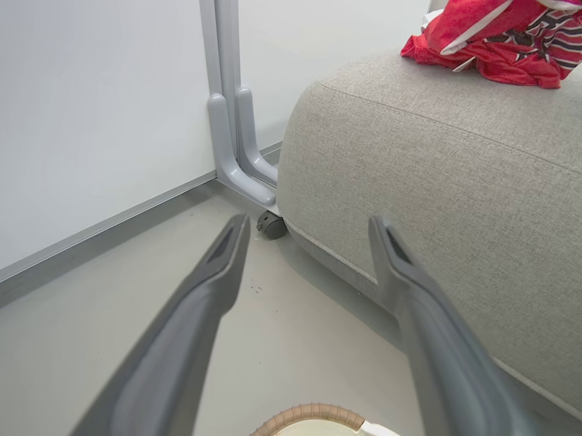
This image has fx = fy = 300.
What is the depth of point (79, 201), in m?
0.451
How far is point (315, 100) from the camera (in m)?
0.375
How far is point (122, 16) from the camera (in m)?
0.388
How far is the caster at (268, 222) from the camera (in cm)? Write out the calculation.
True span ≈ 6.0 cm
Edge pixels: (260, 216), (283, 235)
Apparent span = √((283 - 260)² + (235 - 216)²) = 30 px
Depth = focal length · true span / apparent span = 300 · 6.0 / 30 = 60.0 cm
